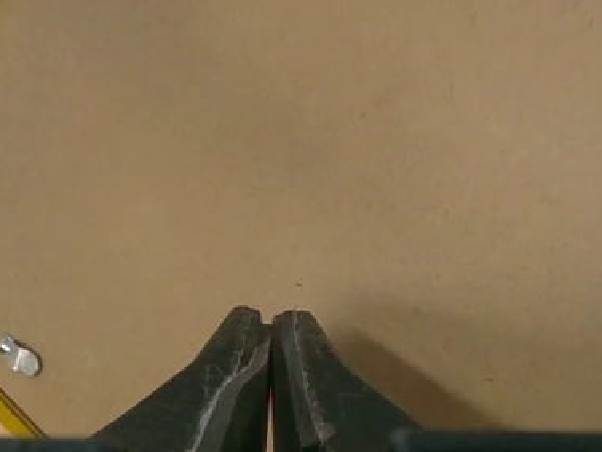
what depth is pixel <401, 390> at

15.5 cm

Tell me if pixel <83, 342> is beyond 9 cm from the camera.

yes

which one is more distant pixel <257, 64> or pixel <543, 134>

pixel <257, 64>

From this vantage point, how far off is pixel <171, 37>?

20.6 cm

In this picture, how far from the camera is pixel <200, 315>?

18.7 cm

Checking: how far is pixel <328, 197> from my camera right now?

17.1 cm

